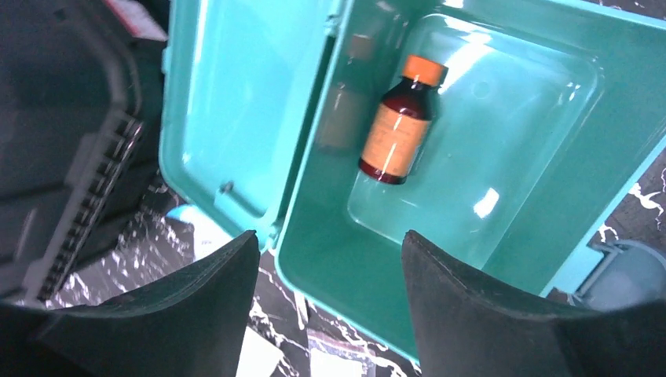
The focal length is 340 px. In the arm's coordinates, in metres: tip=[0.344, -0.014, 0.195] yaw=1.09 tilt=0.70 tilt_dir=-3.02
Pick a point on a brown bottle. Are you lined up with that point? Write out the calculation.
Brown bottle: pixel (403, 117)
Spot straight below the gripper: (407, 164)
Offset right in the image ≈ -0.003 m
Offset up in the image ≈ 0.038 m
Image right, in the arm's axes = (cos(yaw), sin(yaw)) = (cos(1.09), sin(1.09)) = (0.462, 0.887)
Image up, in the arm's axes = (-sin(yaw), cos(yaw)) = (-0.887, 0.462)
Move = offset right × image right + offset up × image up = -0.003 × (0.462, 0.887) + 0.038 × (-0.887, 0.462) = (-0.035, 0.015) m
Target = tip + move = (0.344, -0.014) + (-0.035, 0.015) = (0.309, 0.001) m
Length of the move = √((-0.035)² + 0.015²) = 0.038 m
Lined up (within 0.02 m)? 0.038 ≥ 0.02, so no
